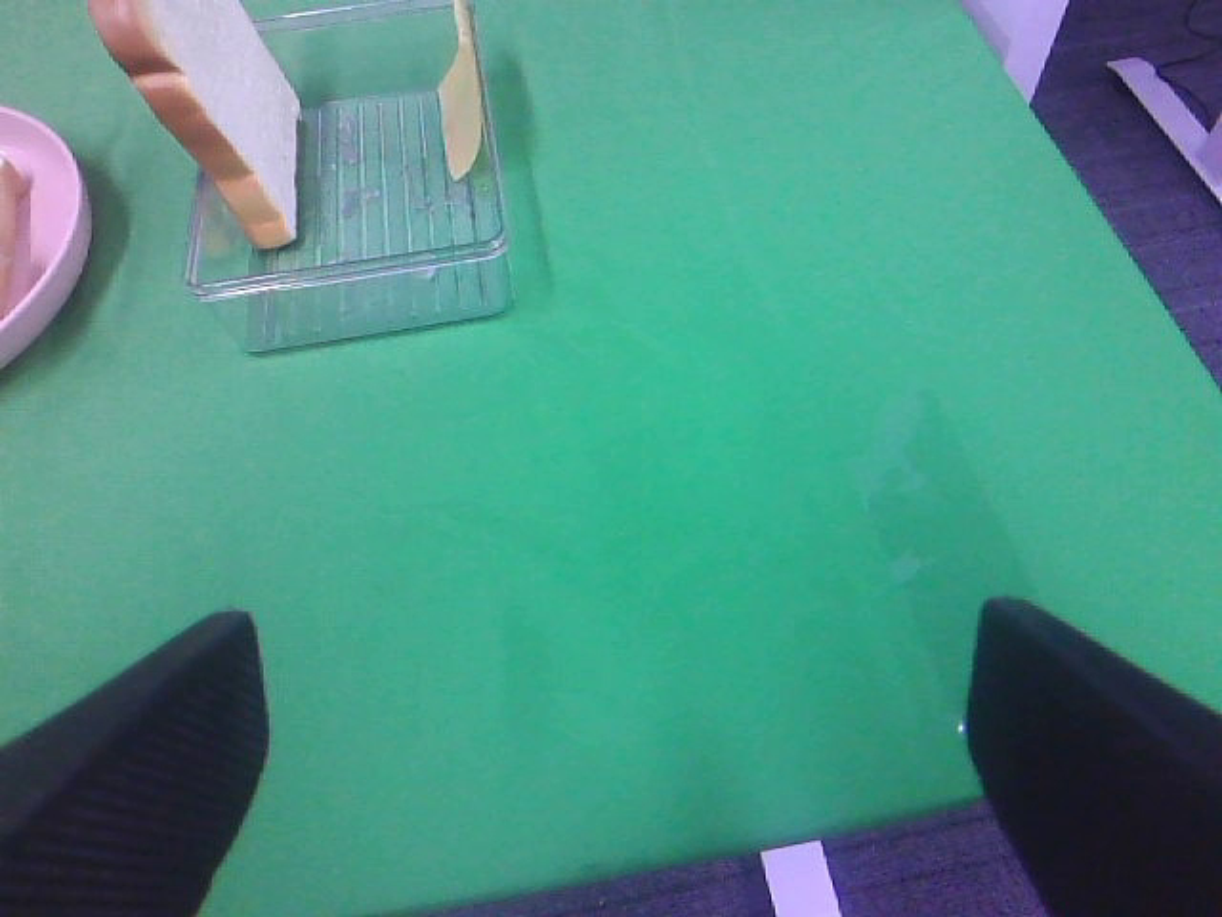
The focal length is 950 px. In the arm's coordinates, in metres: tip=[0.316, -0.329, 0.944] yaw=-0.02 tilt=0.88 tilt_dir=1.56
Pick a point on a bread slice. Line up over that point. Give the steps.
Bread slice: at (197, 58)
Where the gripper would land: (606, 848)
Gap right in the image ≈ -0.165 m
Gap up in the image ≈ 0.294 m
Image right, in the arm's axes = (cos(yaw), sin(yaw)) = (cos(-0.02), sin(-0.02)) = (1.000, -0.020)
Image up, in the arm's axes = (-sin(yaw), cos(yaw)) = (0.020, 1.000)
Move = gap right × image right + gap up × image up = -0.165 × (1.000, -0.020) + 0.294 × (0.020, 1.000) = (-0.159, 0.297) m
Goal = tip + move = (0.316, -0.329) + (-0.159, 0.297) = (0.157, -0.032) m
Distance to move = √((-0.159)² + 0.297²) = 0.337 m
Lined up before moving (within 0.02 m)? 0.337 ≥ 0.02, so no
